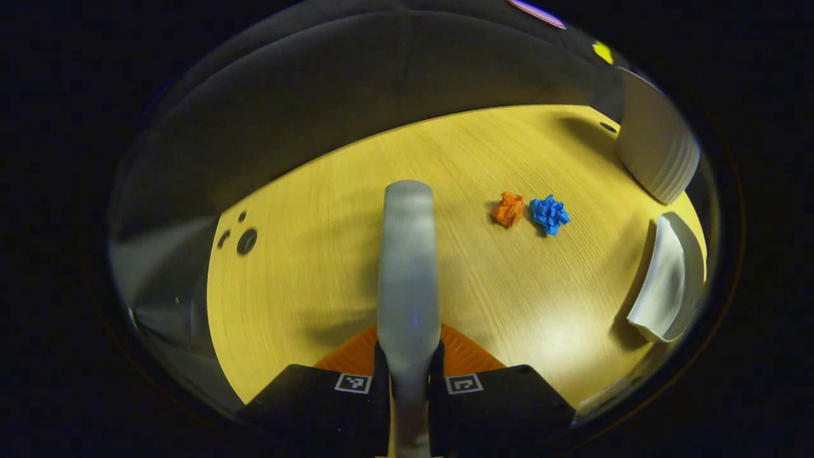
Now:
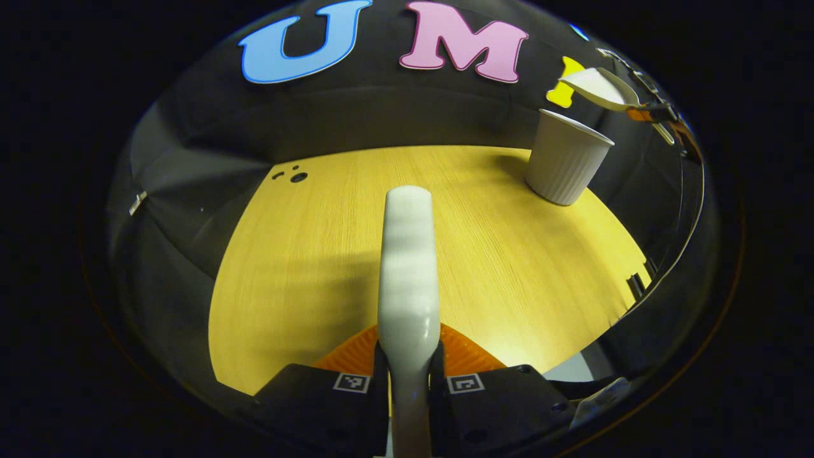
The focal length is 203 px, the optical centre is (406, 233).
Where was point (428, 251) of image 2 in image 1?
moved
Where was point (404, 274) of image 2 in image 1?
moved
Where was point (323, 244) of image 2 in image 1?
hidden
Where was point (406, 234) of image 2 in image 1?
moved
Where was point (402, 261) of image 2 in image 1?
moved
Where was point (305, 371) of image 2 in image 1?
on the gripper
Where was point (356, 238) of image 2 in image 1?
hidden
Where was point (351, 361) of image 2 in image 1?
on the gripper
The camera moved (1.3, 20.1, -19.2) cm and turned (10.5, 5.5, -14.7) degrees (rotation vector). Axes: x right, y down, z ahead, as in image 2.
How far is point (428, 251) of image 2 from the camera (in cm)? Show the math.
In image 1: it moved, so can't triangulate
Depth by eye: about 12.4 cm
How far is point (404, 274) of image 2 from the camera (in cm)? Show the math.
In image 1: it moved, so can't triangulate
Depth by eye: about 11.4 cm
